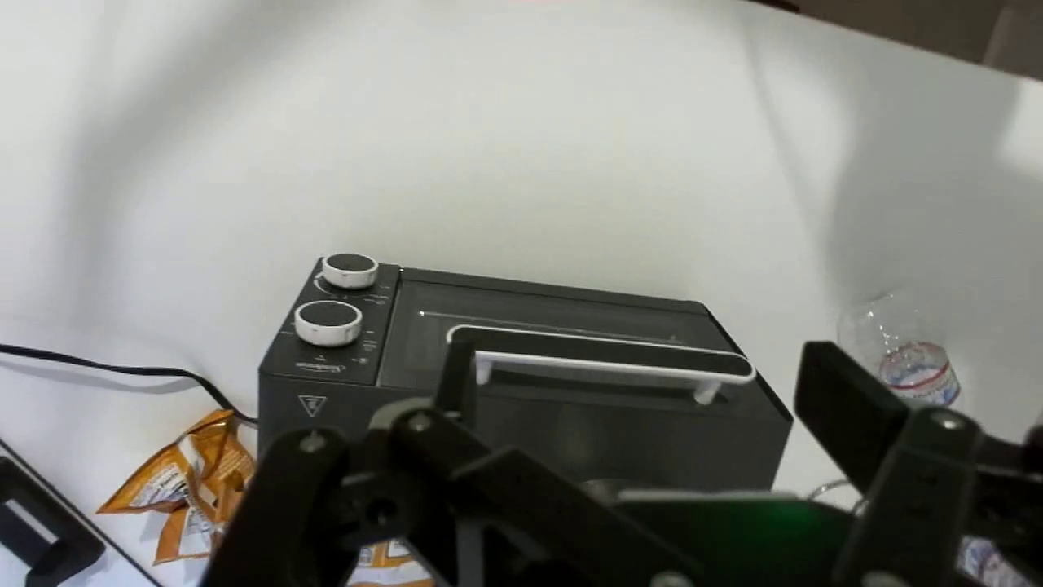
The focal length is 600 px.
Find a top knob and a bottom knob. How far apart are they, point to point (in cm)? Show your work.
Top knob: at (349, 270), depth ≈ 45.9 cm
Bottom knob: at (327, 320), depth ≈ 39.0 cm
Offset in the image plane ≈ 3.7 cm
Depth offset = 45.9 - 39.0 = 6.9 cm
Distance = √(offset in the image plane² + depth offset²) = √(3.7² + 6.9²) = 7.8 cm
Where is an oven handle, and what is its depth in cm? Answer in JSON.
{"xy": [657, 361], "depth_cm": 38.7}
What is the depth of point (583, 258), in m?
0.56
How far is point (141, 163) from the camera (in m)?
0.50
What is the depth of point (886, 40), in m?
0.53
